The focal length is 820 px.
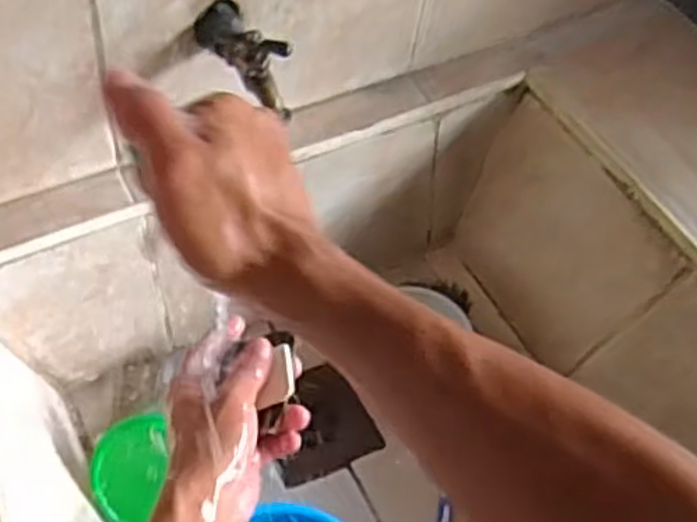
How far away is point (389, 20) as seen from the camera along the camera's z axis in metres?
0.791

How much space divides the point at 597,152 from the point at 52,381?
56.7cm

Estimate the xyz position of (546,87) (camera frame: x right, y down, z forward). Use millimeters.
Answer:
(188, -168, 865)

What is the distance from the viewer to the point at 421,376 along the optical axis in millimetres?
279

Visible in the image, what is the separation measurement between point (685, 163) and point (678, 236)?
88mm

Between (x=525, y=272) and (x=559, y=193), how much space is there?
87 mm

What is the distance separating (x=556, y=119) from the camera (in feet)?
2.792

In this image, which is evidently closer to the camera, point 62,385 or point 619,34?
point 62,385

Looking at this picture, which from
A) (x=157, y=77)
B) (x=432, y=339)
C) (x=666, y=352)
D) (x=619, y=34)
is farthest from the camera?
(x=619, y=34)

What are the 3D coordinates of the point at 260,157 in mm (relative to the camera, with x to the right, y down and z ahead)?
(-35, -38, 310)

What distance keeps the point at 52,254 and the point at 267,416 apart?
1.048 ft

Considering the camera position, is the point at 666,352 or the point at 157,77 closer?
the point at 157,77

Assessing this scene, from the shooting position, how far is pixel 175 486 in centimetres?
41.5

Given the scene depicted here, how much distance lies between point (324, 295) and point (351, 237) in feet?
1.932

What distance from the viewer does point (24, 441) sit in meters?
0.636

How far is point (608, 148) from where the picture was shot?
821 mm

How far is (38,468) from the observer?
0.632 metres

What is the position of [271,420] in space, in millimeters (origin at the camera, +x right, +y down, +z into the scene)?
(-47, 95, 474)

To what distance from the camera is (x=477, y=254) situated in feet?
3.021

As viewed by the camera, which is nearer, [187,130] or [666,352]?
[187,130]

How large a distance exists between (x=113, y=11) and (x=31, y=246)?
0.207 metres

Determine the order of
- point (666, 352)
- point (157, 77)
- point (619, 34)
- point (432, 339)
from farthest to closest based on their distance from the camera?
point (619, 34) > point (666, 352) > point (157, 77) > point (432, 339)

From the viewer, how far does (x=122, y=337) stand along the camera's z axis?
2.528 feet
